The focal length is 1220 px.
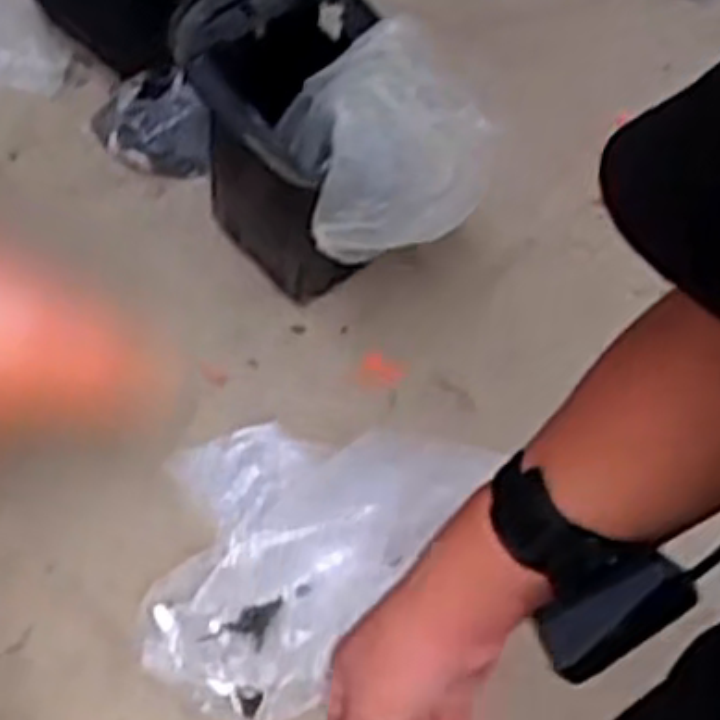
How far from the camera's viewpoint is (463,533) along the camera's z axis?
24.11 inches

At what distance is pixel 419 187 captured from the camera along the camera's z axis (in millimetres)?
1435

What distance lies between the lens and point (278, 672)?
139.7 centimetres

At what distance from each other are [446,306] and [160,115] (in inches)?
19.07

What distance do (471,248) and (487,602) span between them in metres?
1.154

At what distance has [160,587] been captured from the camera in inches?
55.94

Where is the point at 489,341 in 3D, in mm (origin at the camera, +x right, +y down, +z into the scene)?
(182, -27, 1754)

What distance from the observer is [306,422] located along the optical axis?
157.3 cm

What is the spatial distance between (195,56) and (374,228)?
324 millimetres

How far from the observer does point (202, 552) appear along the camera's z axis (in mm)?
1441

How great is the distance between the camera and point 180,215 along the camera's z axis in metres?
1.813

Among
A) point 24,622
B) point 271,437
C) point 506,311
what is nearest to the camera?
point 24,622

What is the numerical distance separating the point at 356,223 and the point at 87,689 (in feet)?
1.974

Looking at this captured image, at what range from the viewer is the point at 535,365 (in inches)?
69.75

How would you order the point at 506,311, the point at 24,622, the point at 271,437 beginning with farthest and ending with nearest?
the point at 506,311, the point at 271,437, the point at 24,622

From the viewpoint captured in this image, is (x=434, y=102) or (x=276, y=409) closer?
(x=434, y=102)

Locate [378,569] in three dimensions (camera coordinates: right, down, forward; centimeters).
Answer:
(2.0, 24.0, 144.4)

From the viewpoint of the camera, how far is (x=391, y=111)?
4.642 feet

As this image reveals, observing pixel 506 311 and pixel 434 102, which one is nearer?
pixel 434 102

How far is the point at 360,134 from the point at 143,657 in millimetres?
641

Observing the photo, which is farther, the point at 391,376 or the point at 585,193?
the point at 585,193

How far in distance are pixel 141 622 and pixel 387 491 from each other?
1.049 feet

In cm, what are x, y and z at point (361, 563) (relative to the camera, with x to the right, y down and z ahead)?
(0.1, 23.4, 144.5)
